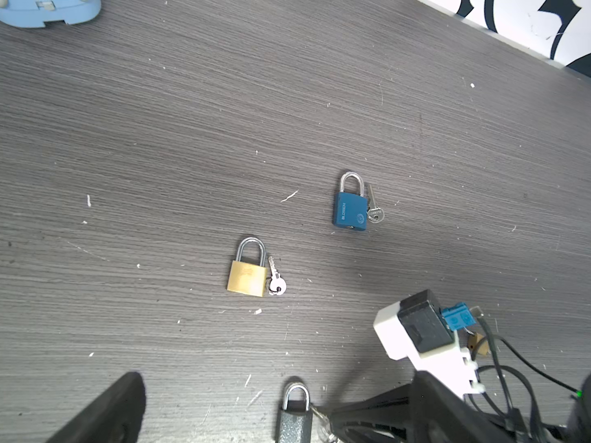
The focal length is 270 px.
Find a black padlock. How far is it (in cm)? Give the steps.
Position in the image: (295, 423)
Edge pixels: (280, 415), (312, 417)
Apparent size = √((312 − 280)² + (417 − 415)²) = 32 px
Physical size ≈ 3.0 cm
Depth = focal length × physical size ÷ apparent size = 270 × 3.0 ÷ 32 = 25.3 cm
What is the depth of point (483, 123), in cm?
41.8
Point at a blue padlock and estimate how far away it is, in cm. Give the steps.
Position in the image: (349, 202)
Edge pixels: (349, 228), (355, 172)
Apparent size = √((355 − 349)² + (228 − 172)²) = 56 px
Physical size ≈ 6.5 cm
Depth = focal length × physical size ÷ apparent size = 270 × 6.5 ÷ 56 = 31.3 cm
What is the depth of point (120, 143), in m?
0.255
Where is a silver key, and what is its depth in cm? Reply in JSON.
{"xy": [276, 286], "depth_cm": 27.2}
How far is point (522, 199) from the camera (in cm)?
41.4
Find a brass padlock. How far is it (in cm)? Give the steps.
Position in the image: (249, 275)
Edge pixels: (232, 262), (266, 268)
Apparent size = √((266 − 232)² + (268 − 262)²) = 35 px
Physical size ≈ 3.3 cm
Depth = focal length × physical size ÷ apparent size = 270 × 3.3 ÷ 35 = 25.5 cm
